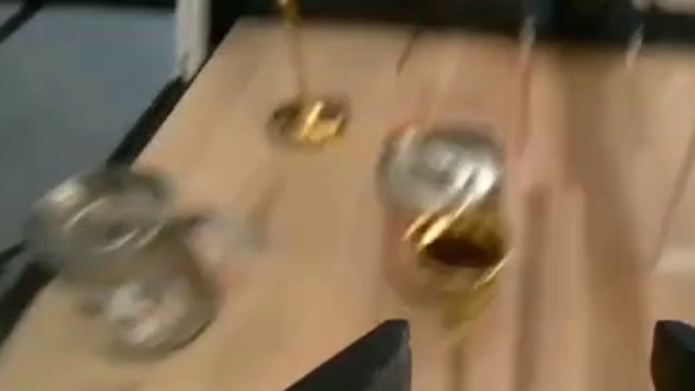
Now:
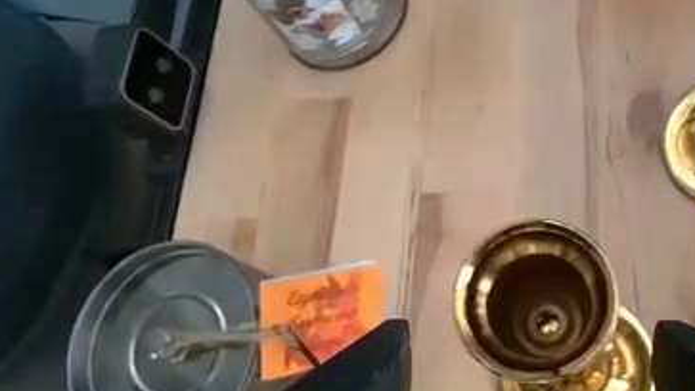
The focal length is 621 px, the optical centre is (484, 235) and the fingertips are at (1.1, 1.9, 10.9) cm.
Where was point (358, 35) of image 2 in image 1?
[158, 333]
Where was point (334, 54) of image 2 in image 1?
[131, 346]
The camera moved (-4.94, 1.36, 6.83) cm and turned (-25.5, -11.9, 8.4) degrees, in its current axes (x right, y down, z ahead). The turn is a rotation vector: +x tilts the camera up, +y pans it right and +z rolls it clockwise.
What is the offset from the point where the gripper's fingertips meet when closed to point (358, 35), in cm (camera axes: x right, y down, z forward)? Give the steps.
In image 1: (158, 333)
Lens distortion: small
Corrected for the turn = (158, 333) rotated by (25.5, 11.9, -8.4) degrees = (302, 90)
Disparity in x = 302 - 358 = -56 px
Pixels from centre = 302 - 484 = -182 px
Depth = (focal length * move right - pixels from centre * move ahead) / disparity = (621 * (-4.94) - (-182) * 6.83) / (-56) = (-3067.74 - (-1243.06)) / (-56) = -1824.68 / (-56) = 32.6 cm
Right of the camera = (x - centre x) * depth / focal length = (358 - 484) * 32.6 / 621 = -6.6 cm
Down from the camera = (y - centre y) * depth / focal length = (35 - 235) * 32.6 / 621 = -10.5 cm
Offset = (right, down, depth) - fingertips = (-6.6, -10.5, 32.6) - (1.1, 1.9, 10.9) = (-7.7, -12.4, 21.7) cm
Is that point where the fingertips would close? no
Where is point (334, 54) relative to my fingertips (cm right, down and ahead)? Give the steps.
In image 1: (131, 346)
Lens distortion: small
Corrected for the turn = (131, 346) rotated by (25.5, 11.9, -8.4) degrees = (284, 105)
Disparity in y = 105 - 54 = 51 px
Pixels from centre = 105 - 235 = -130 px
Depth = (focal length * move down - pixels from centre * move ahead) / disparity = (621 * 1.36 - (-130) * 6.83) / 51 = (844.56 - (-887.9)) / 51 = 1732.46 / 51 = 34.0 cm
Right of the camera = (x - centre x) * depth / focal length = (334 - 484) * 34.0 / 621 = -8.2 cm
Down from the camera = (y - centre y) * depth / focal length = (54 - 235) * 34.0 / 621 = -9.9 cm
Offset = (right, down, depth) - fingertips = (-8.2, -9.9, 34.0) - (1.1, 1.9, 10.9) = (-9.3, -11.8, 23.1) cm
Is that point where the fingertips would close? no
